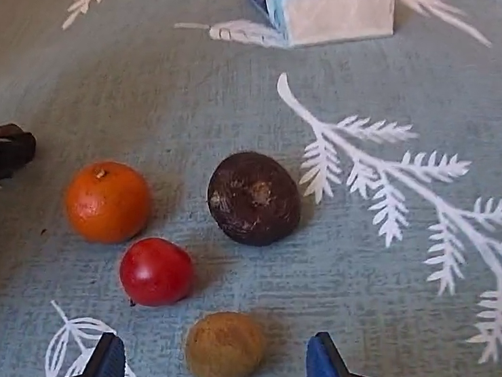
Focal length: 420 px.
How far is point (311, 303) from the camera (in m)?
0.162
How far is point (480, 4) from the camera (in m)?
0.309
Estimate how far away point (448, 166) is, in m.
0.195
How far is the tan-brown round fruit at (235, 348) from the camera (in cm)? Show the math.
Physical size ≈ 2.7 cm
Edge pixels: (184, 348), (264, 348)
Size in the image = 264 − 184 = 80 px
Depth = focal length × physical size ÷ size in the image = 420 × 2.7 ÷ 80 = 14.2 cm
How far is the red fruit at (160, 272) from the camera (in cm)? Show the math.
Physical size ≈ 2.9 cm
Edge pixels: (119, 272), (192, 272)
Size in the image = 192 − 119 = 73 px
Depth = focal length × physical size ÷ size in the image = 420 × 2.9 ÷ 73 = 16.7 cm
